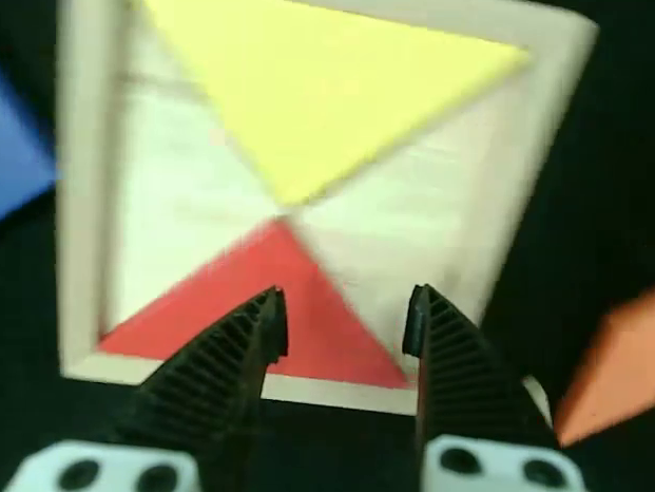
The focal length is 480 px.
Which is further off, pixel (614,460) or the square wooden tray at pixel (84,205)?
Pixel (614,460)
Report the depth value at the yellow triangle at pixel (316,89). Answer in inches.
Roughly 4.8 inches
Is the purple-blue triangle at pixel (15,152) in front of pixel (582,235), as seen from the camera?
Yes
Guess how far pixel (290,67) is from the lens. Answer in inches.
Roughly 4.8 inches
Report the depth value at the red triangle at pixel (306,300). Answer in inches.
Roughly 5.7 inches
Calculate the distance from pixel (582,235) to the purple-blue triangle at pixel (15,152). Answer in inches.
Roughly 6.3 inches
